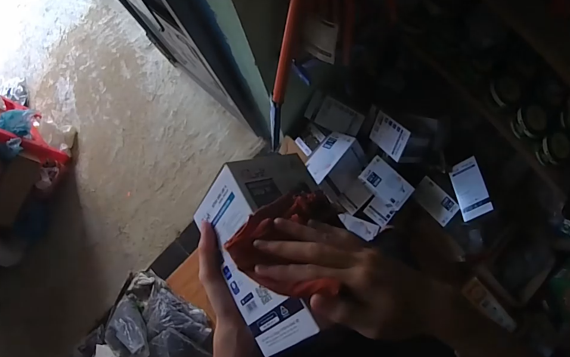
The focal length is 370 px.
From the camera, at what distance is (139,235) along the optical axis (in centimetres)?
148.5

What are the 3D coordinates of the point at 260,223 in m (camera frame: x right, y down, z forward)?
(-0.021, 0.039, 0.314)

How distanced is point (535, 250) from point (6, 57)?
2.82 metres

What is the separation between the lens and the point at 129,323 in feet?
3.84

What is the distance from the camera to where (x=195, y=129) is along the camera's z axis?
1.54 meters

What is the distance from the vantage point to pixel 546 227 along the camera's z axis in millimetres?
1007

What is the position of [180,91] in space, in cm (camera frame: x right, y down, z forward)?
(-46.3, -38.7, 155.7)

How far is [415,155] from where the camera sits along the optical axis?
1.05 m

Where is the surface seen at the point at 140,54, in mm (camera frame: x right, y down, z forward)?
(-697, -604, 1606)

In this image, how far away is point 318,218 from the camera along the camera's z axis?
0.34 metres

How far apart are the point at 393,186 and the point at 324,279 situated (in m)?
0.80

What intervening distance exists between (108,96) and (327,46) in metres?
1.35

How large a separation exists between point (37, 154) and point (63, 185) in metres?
0.21

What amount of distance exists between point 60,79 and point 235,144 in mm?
1031

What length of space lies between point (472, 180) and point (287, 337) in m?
0.88

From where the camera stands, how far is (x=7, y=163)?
1.14 metres

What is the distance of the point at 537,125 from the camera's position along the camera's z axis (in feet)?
2.53

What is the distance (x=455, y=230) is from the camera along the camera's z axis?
3.702 feet
